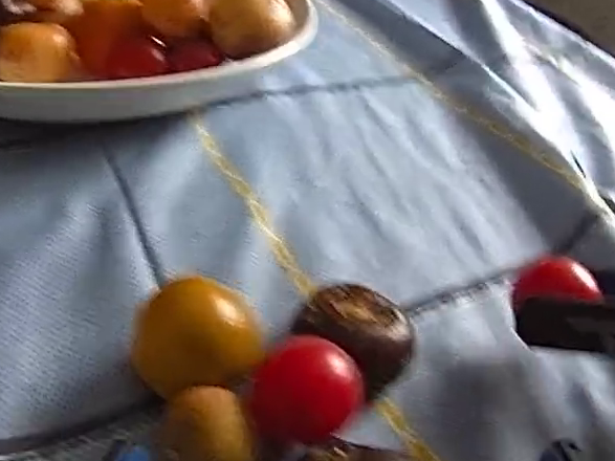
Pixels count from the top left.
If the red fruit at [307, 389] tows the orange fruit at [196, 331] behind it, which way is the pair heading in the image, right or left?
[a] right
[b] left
[a] right
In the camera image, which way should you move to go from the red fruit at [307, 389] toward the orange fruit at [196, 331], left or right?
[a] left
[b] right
[a] left
